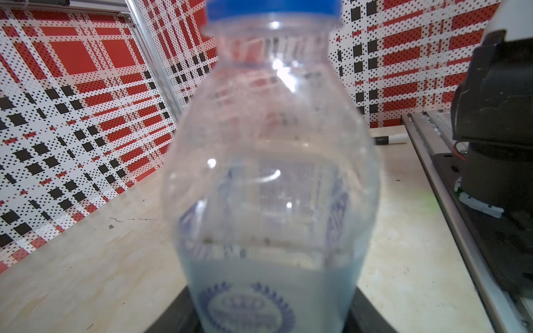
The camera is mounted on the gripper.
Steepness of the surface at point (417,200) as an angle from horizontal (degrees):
0 degrees
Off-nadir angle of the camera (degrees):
64 degrees
